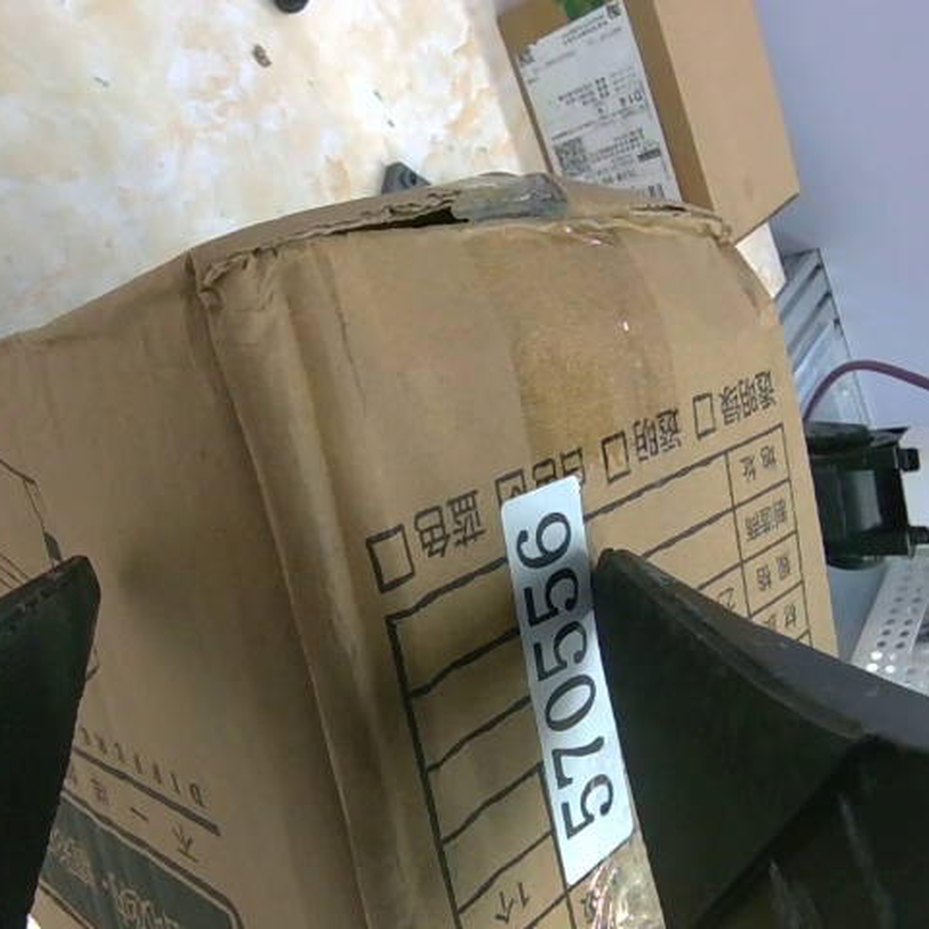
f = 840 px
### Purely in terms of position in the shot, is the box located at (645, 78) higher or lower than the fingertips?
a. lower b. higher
b

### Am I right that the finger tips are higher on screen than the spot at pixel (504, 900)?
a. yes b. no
a

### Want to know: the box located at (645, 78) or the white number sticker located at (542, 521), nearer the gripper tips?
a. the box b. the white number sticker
b

